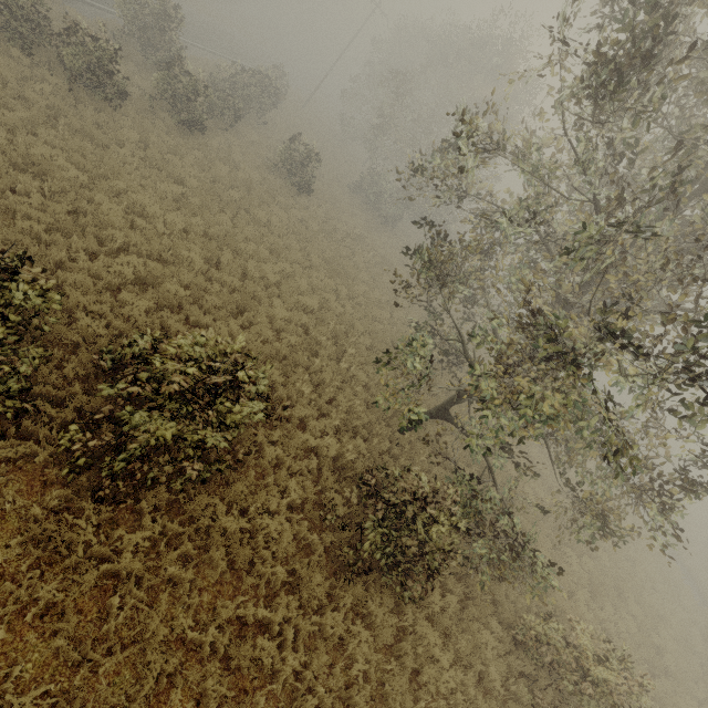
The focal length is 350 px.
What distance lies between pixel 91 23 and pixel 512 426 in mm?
26401

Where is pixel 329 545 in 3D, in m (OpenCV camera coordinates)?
(-0.56, 4.31, 7.95)

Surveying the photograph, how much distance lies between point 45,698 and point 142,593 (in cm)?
130

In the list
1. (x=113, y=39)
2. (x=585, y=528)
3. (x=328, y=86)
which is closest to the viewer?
(x=585, y=528)

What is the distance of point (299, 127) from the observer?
32875 mm

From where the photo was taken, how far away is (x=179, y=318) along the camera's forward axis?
9.27 meters

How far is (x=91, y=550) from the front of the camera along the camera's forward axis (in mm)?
5277

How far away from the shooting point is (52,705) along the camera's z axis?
14.2ft

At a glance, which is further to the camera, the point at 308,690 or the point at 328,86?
the point at 328,86

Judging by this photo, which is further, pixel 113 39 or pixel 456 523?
pixel 113 39

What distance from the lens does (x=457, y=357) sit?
14258 mm

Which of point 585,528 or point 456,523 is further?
point 585,528

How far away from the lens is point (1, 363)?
16.6 feet

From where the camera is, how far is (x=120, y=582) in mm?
5438

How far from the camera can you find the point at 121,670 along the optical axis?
4871 mm

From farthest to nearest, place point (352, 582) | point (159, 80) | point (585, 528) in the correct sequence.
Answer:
point (159, 80)
point (585, 528)
point (352, 582)

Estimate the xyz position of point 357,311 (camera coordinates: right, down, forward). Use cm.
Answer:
(18, -195, 1620)

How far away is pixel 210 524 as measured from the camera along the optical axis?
6574 millimetres

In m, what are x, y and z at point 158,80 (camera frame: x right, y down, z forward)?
(-8.23, -11.54, 14.91)

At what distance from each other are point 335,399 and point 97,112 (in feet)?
46.3

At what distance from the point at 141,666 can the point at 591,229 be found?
325 inches

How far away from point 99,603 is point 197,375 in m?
3.57

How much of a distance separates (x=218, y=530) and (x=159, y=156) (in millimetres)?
13609
